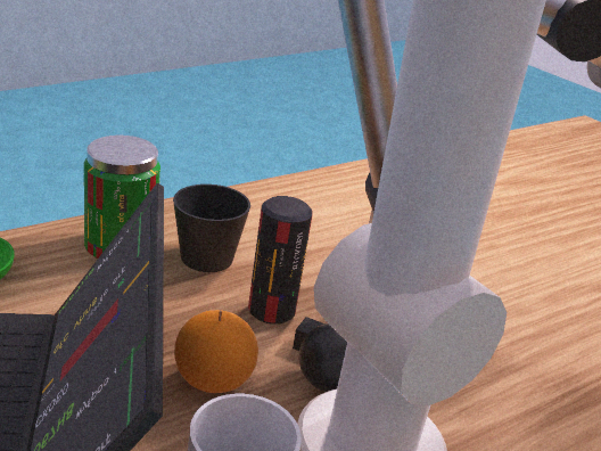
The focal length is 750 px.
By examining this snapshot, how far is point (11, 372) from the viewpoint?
0.667 metres

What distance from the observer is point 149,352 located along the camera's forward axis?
49.0 centimetres

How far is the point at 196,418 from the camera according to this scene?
1.718 ft

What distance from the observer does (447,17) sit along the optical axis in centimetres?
43.3

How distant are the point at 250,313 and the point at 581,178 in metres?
0.723

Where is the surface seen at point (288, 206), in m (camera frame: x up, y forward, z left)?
(0.019, 0.766, 0.013)

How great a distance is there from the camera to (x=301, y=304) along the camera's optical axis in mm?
852

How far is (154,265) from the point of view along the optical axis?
576 mm

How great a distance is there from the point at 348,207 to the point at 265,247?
333 mm

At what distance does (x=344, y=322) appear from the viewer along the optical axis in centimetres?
56.1

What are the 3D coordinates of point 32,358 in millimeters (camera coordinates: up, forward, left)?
(-125, 687, 253)

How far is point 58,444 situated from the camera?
0.536 meters

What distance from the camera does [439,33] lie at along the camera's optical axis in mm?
439

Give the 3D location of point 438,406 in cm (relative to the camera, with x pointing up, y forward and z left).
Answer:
(-17.6, 73.7, -13.4)
